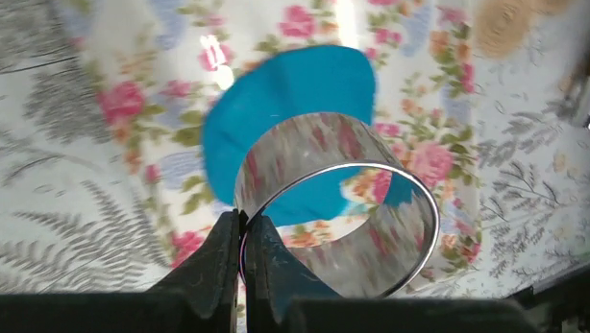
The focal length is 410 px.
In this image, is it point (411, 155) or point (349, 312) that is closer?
point (349, 312)

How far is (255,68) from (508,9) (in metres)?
0.172

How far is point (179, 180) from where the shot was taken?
241 mm

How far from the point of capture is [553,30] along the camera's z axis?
0.968 ft

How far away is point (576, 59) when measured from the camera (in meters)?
0.310

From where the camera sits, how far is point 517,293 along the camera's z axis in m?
0.380

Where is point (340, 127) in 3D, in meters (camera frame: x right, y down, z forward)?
(0.015, -0.014, 0.146)

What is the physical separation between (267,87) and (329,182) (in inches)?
3.01

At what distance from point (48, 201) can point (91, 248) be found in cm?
3.9

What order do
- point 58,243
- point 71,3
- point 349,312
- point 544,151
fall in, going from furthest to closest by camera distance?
point 544,151
point 58,243
point 71,3
point 349,312

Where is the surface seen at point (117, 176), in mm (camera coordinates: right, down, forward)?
(-103, 6, 231)

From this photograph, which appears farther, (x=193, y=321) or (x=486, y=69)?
(x=486, y=69)

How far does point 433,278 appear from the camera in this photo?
12.53 inches

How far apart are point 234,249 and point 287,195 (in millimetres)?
159

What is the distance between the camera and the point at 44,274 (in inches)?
9.28

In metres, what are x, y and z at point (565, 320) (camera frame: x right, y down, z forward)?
(0.243, 0.139, 0.393)

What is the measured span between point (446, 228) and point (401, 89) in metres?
0.120

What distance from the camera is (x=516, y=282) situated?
0.375 meters

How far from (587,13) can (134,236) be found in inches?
13.19

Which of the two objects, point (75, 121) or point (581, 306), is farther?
point (581, 306)

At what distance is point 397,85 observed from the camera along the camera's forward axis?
267 mm

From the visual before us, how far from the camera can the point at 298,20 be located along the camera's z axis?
23.2 centimetres

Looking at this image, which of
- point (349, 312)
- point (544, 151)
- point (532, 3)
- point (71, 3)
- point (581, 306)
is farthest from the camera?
point (581, 306)
